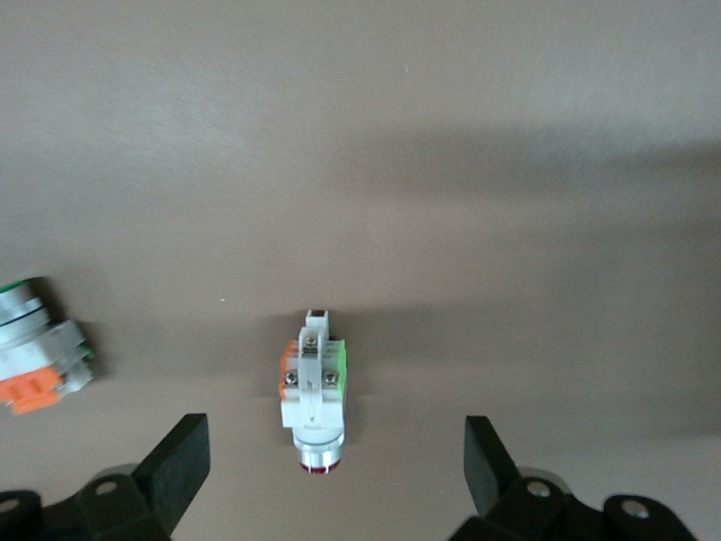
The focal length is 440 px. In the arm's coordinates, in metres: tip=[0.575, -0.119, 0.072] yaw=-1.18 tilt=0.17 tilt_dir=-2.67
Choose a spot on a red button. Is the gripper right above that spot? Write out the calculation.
Red button: at (314, 391)
Spot straight below the gripper: (341, 379)
Offset right in the image: about -0.012 m
Offset up in the image: about -0.004 m
Image right, in the arm's axes = (cos(yaw), sin(yaw)) = (cos(-1.18), sin(-1.18)) = (0.381, -0.925)
Image up, in the arm's axes = (-sin(yaw), cos(yaw)) = (0.925, 0.381)
Move = offset right * image right + offset up * image up = -0.012 * (0.381, -0.925) + (-0.004) * (0.925, 0.381) = (-0.008, 0.010) m
New position = tip + move = (0.575, -0.119) + (-0.008, 0.010) = (0.567, -0.109) m
Distance to move = sqrt((-0.008)^2 + 0.010^2) = 0.013 m
Lined up (within 0.02 m)? 0.013 < 0.02, so yes
